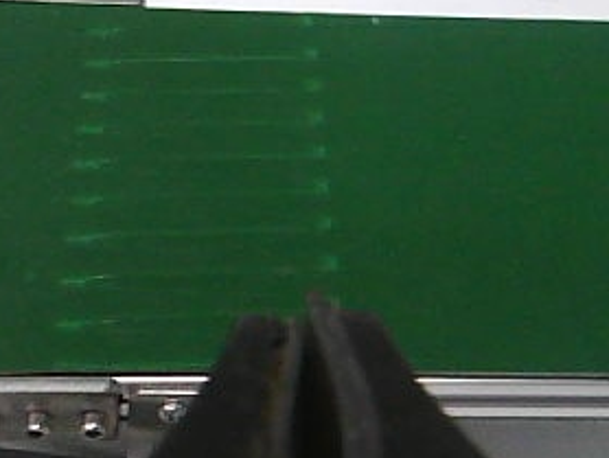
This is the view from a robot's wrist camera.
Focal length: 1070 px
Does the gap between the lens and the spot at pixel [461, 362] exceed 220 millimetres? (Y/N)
Y
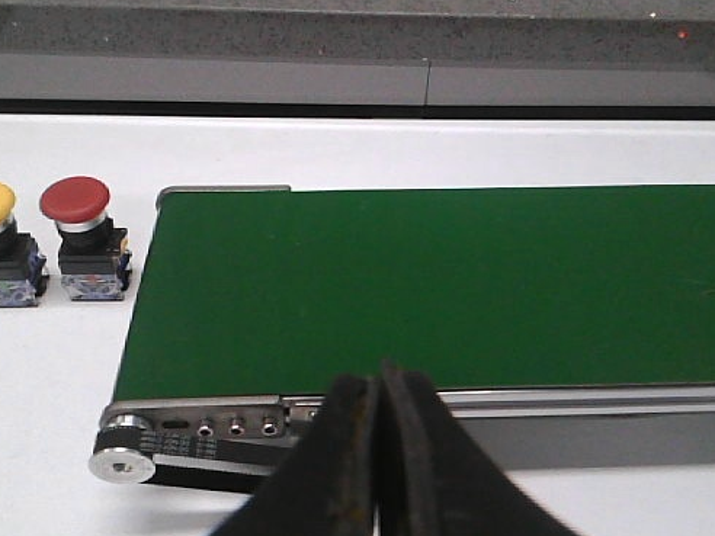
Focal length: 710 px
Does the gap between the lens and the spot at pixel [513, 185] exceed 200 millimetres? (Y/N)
Y
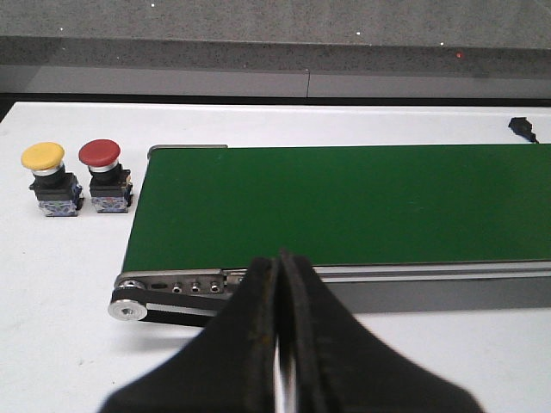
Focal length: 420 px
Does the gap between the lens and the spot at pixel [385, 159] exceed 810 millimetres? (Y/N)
N
